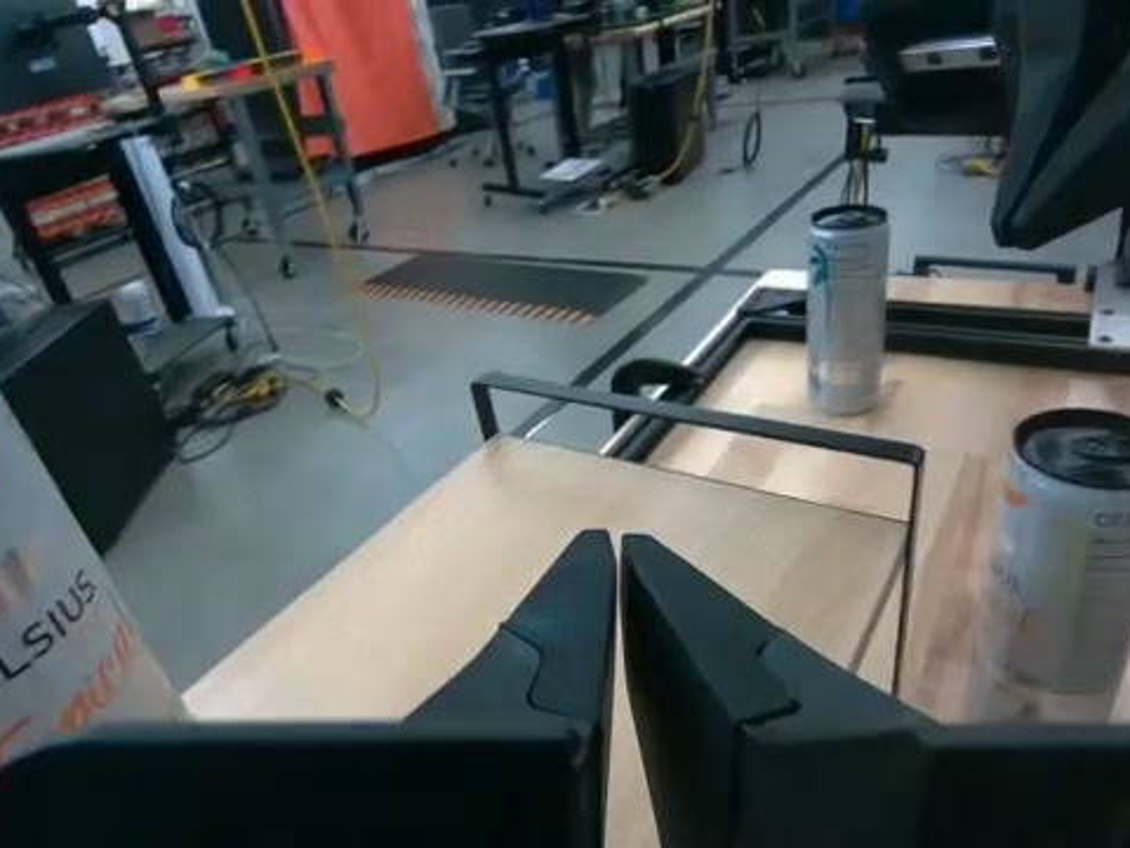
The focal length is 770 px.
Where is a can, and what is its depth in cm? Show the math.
Pixel: (851, 227)
Edges: (842, 414), (851, 206)
Size in pixels = √((851 − 842)² + (414 − 206)²) = 208 px
True size ≈ 15.9 cm
Distance from the camera = focal length × true size / size in pixels = 770 × 15.9 / 208 = 58.9 cm
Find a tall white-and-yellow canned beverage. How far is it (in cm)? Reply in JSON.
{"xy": [1095, 460], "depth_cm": 28.1}
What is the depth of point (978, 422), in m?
0.57
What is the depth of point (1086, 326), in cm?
63.8
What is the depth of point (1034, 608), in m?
0.30
